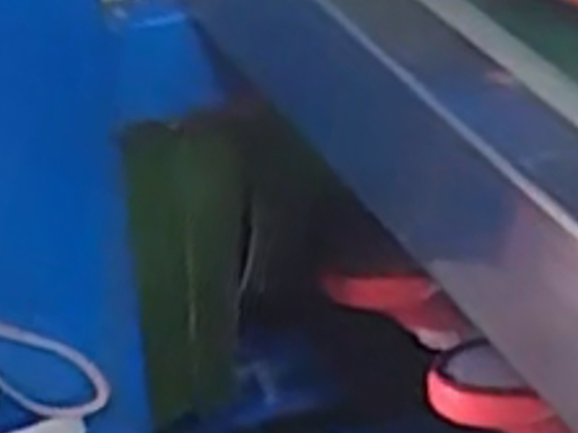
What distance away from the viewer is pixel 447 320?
1007 mm

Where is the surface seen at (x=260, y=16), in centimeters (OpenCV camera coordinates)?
(-1.3, -9.4, 72.7)

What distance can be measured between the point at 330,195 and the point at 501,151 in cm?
37.1

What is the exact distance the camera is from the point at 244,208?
36.90 inches

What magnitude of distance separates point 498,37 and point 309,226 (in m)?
0.354

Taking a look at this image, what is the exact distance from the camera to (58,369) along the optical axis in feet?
2.908

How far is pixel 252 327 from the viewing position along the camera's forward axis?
106.3 cm

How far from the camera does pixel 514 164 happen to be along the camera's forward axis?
0.518 m

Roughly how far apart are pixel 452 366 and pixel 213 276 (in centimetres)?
17.4

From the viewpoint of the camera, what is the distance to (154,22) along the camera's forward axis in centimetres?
83.7

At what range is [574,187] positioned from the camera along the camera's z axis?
0.501 m

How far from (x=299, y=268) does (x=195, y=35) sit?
0.705 ft

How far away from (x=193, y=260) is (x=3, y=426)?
6.68 inches

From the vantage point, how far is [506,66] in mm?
597

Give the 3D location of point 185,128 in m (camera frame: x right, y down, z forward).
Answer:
(-0.060, -0.051, 0.899)

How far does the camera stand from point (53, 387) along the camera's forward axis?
2.930 feet

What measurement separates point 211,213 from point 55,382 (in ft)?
0.469

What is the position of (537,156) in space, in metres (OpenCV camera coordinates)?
(0.085, -0.020, 0.516)
